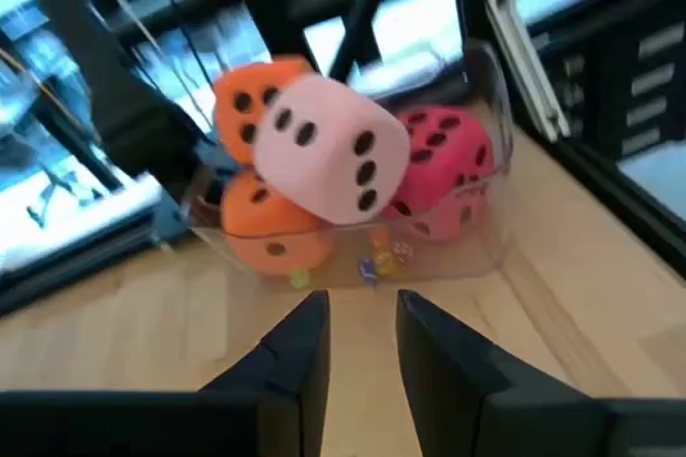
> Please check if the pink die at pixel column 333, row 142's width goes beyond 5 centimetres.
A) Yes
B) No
A
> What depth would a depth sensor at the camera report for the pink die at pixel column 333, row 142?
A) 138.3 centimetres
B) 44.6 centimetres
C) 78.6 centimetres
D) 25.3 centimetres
D
